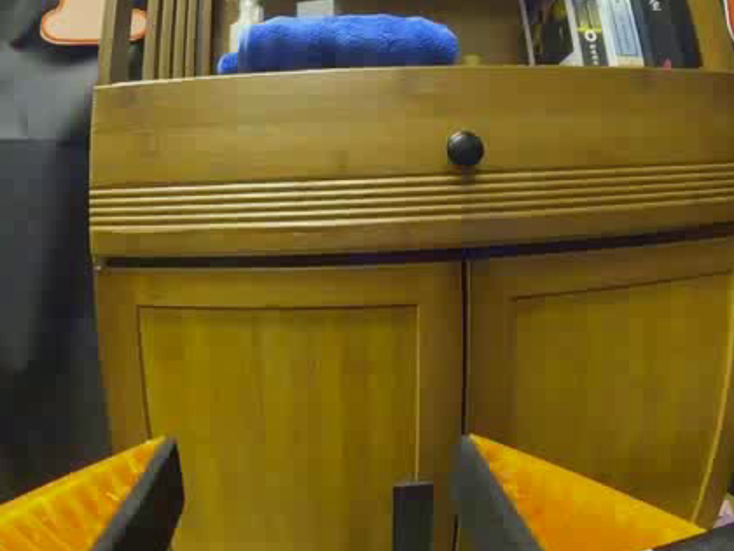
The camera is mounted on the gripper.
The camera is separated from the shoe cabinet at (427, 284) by 38.4 centimetres.
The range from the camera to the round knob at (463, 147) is 35.7 centimetres.
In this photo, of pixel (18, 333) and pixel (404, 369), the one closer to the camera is pixel (404, 369).
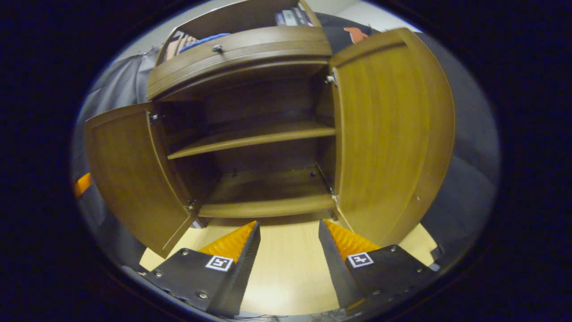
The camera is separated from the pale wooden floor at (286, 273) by 29.9 centimetres.
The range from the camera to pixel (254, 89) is 48.1 centimetres.
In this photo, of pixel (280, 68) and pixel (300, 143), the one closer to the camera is pixel (280, 68).
